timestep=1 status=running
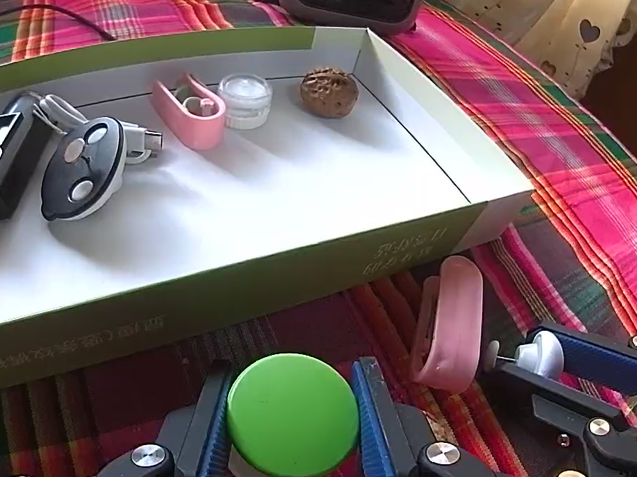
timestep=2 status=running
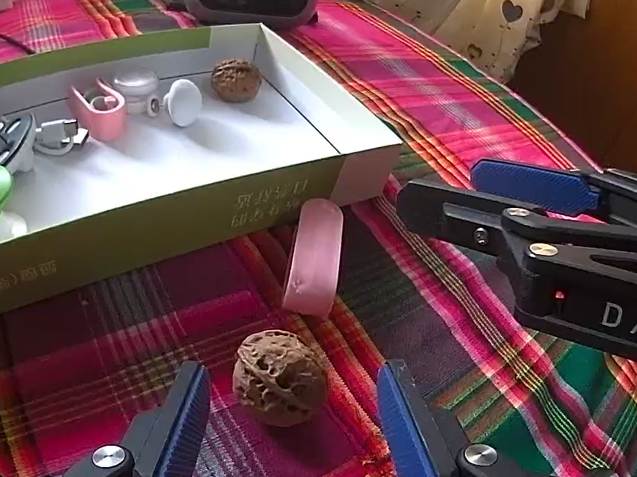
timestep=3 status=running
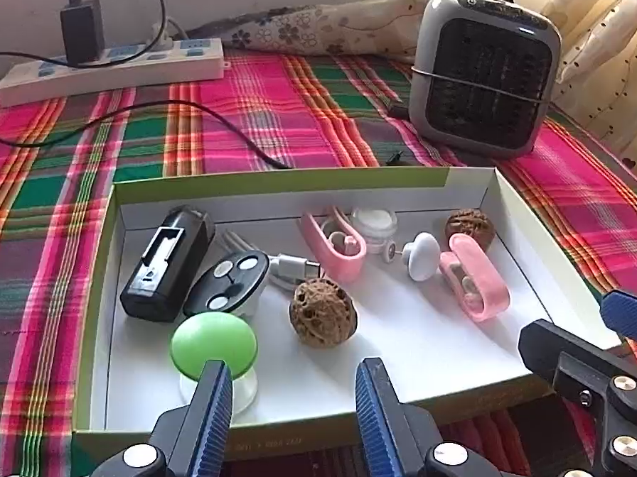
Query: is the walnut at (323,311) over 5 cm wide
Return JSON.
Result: {"result": false}
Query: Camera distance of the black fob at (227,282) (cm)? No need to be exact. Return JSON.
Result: {"result_cm": 20}
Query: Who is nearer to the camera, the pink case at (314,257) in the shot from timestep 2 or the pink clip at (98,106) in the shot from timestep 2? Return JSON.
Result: {"result": "pink case"}
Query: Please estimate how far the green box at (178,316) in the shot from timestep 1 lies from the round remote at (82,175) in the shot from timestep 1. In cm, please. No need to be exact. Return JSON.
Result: {"result_cm": 7}
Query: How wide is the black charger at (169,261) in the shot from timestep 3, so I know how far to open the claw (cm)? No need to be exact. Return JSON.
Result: {"result_cm": 3}
